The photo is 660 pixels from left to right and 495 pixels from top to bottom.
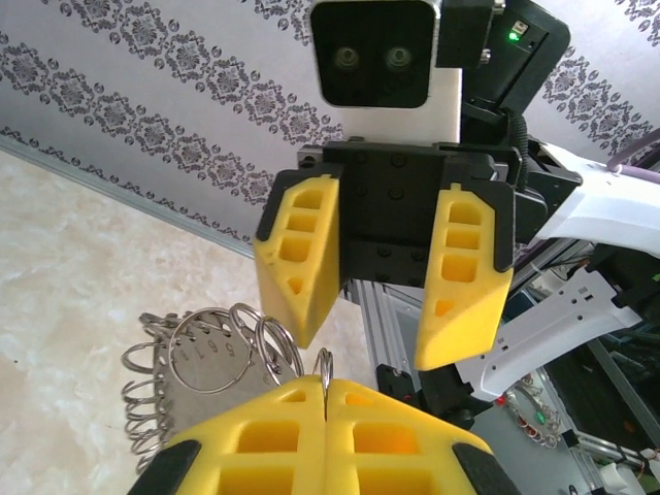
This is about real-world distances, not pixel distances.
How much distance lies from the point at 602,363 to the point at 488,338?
3.857 meters

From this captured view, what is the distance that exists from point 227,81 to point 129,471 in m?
0.489

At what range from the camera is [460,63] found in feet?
0.473

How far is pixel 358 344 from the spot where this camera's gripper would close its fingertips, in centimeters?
59.0

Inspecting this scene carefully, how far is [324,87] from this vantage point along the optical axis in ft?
0.520

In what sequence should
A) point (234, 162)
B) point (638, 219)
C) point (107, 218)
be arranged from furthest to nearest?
1. point (234, 162)
2. point (107, 218)
3. point (638, 219)

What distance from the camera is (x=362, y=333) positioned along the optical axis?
27.51 inches

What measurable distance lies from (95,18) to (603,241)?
626 mm

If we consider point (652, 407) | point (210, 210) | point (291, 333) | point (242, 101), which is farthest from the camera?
point (652, 407)

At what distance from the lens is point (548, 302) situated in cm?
46.3

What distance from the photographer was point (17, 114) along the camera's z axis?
0.585 meters

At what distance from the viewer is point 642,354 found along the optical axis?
3.128 meters

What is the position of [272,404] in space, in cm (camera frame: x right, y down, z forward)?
(-1.0, 2.9, 7.7)

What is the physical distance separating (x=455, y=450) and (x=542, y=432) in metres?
0.897

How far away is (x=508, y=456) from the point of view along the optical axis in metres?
0.695

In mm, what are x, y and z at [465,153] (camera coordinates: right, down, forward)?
(60, -41, 170)

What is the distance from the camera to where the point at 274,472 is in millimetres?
59

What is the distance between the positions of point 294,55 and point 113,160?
0.329 m

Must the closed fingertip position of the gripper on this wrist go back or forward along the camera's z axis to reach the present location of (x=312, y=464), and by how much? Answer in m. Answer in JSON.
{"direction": "back", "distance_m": 0.035}

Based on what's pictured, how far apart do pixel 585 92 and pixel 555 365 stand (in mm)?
2973

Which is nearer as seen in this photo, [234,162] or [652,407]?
[234,162]

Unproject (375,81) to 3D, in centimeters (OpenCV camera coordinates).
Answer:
(2.0, -6.4, 15.4)

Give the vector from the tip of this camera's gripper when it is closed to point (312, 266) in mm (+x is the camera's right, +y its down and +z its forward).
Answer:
(-4, -29, 42)

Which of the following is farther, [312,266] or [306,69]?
[306,69]

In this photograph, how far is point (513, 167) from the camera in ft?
0.577

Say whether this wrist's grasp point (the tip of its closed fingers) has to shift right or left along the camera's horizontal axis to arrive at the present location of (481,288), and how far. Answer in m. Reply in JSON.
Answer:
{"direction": "right", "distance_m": 0.047}

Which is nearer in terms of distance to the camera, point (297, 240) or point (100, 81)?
point (297, 240)
